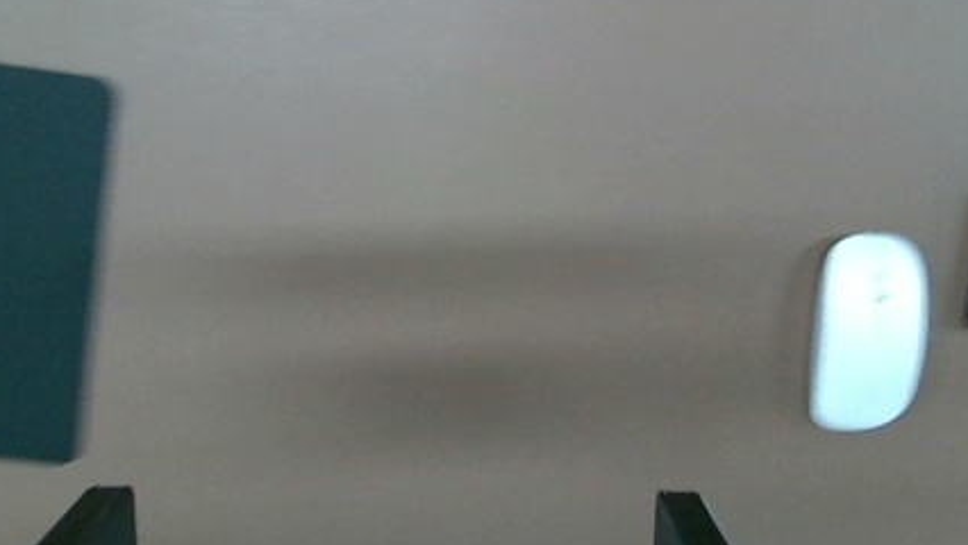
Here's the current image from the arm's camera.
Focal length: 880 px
1. Please say if the mouse is on the left or right of the tool.
right
2. I need the approach-axis distance from the fingertips to the mouse. No need to be exact.
~320 millimetres
